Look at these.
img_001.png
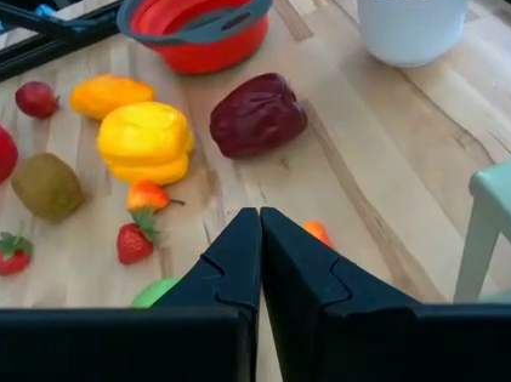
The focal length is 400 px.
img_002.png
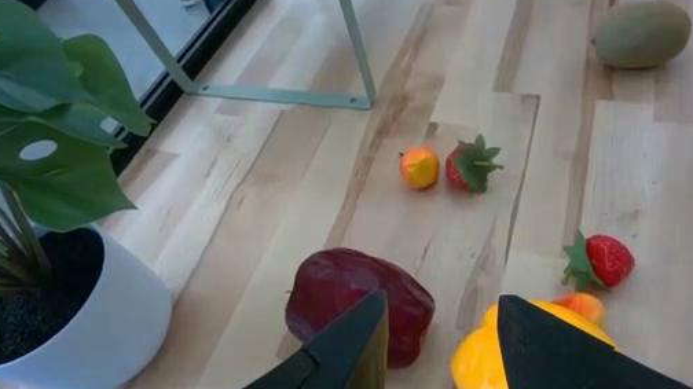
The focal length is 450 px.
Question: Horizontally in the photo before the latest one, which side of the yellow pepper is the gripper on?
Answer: Right

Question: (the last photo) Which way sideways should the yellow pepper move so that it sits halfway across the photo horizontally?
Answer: Left

